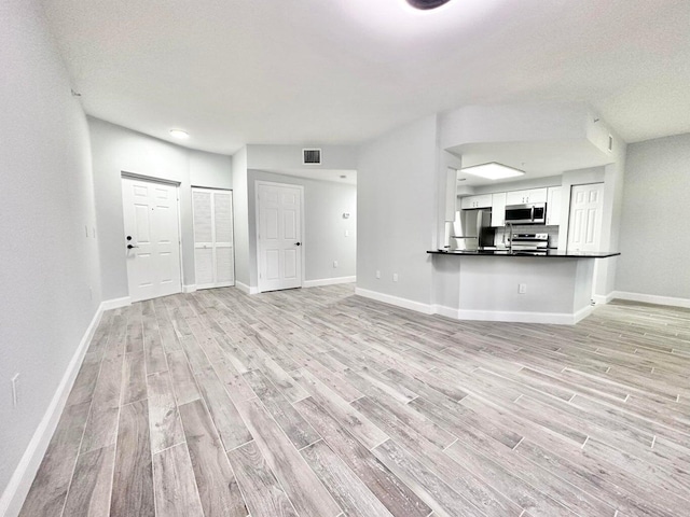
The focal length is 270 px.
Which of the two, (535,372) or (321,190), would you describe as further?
(321,190)

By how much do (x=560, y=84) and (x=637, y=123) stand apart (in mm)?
2097

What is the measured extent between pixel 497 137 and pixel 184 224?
16.8 ft

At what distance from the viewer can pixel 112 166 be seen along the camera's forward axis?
3.98 metres

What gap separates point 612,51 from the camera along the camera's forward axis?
2.30 metres

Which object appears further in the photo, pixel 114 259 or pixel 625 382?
pixel 114 259

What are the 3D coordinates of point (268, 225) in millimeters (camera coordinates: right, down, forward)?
(-1443, -624, 5215)

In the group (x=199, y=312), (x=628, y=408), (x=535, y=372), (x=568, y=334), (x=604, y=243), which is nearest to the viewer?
(x=628, y=408)

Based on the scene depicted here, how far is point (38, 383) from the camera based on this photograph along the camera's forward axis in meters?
1.47

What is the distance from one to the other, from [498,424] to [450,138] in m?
3.19

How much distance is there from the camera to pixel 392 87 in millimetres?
2904

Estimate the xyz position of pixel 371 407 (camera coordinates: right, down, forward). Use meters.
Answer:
(0.17, 0.97, 1.79)

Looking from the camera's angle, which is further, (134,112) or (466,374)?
(134,112)

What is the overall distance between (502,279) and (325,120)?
10.4 ft

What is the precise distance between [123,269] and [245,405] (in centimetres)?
368

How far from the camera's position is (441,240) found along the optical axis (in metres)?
3.80

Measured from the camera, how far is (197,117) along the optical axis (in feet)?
11.9

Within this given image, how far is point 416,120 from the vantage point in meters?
3.77

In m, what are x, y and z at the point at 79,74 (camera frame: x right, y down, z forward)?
(-2.57, -1.78, 2.65)

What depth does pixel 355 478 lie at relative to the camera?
4.19 feet

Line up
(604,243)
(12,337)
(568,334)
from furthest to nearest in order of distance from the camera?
(604,243)
(568,334)
(12,337)

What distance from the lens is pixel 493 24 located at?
201 cm

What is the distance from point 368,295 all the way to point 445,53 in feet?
11.3
